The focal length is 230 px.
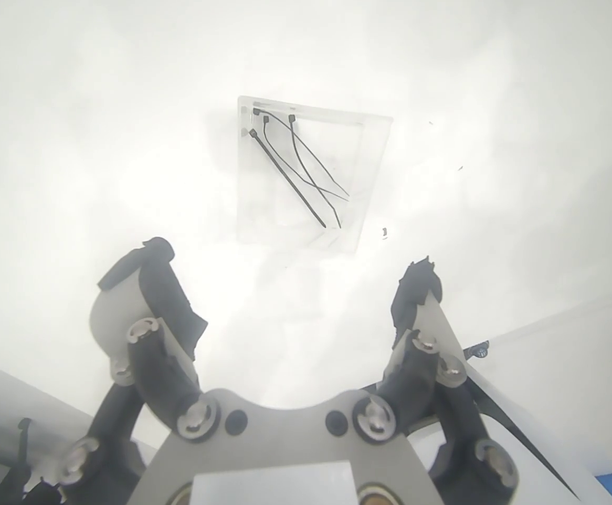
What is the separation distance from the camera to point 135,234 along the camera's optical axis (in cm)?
20.8

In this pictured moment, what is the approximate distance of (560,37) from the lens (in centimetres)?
17.4

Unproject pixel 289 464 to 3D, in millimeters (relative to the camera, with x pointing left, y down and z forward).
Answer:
(4, 47, 51)

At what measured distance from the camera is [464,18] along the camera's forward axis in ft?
0.536

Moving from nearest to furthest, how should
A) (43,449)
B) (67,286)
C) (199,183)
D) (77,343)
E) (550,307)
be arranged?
(199,183) → (67,286) → (77,343) → (550,307) → (43,449)

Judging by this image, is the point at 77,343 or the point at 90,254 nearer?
the point at 90,254

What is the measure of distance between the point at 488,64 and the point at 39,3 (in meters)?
0.299

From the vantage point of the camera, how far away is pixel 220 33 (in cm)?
15.3

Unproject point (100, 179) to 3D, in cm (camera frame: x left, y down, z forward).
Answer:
(17.3, -6.1, 18.5)

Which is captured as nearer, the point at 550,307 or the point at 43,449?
the point at 550,307

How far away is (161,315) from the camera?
0.271 ft

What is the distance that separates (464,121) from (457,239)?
10.3cm

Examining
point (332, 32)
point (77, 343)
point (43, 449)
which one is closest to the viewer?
point (332, 32)

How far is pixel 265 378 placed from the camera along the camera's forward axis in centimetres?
31.2

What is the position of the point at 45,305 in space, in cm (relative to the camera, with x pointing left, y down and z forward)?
(28.4, 5.8, 23.3)

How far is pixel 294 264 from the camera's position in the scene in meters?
0.235

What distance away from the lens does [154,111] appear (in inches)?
6.63

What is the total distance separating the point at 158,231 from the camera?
8.20 inches

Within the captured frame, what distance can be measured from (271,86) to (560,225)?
290mm

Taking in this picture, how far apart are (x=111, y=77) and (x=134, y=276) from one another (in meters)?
0.165

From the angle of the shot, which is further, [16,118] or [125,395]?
[16,118]

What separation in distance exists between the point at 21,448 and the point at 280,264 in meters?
2.470

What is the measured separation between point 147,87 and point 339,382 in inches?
14.88
